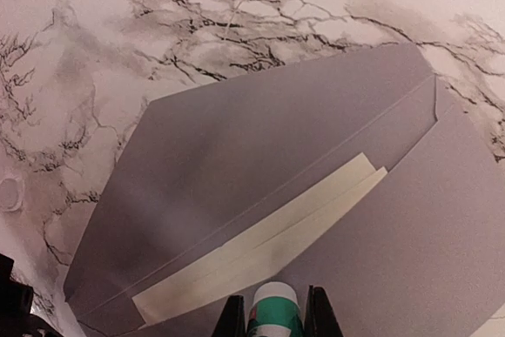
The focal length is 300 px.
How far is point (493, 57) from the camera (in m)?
0.118
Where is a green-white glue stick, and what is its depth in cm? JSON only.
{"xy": [274, 333], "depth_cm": 7.0}
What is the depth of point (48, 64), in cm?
15.5
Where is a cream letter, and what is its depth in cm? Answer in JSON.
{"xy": [270, 241], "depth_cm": 12.0}
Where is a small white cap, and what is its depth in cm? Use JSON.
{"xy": [5, 194], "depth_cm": 14.5}
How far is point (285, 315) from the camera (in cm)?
7.8
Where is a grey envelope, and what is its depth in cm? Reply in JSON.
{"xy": [252, 150], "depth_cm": 12.7}
